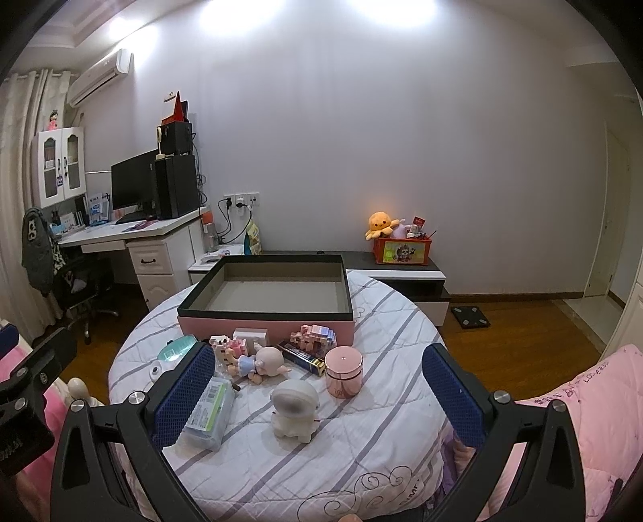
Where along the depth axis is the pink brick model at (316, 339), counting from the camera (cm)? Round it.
33
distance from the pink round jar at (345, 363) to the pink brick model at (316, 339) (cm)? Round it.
7
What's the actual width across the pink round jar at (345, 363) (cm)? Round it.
4
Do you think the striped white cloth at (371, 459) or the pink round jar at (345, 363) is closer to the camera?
striped white cloth
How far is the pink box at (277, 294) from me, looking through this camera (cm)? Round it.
50
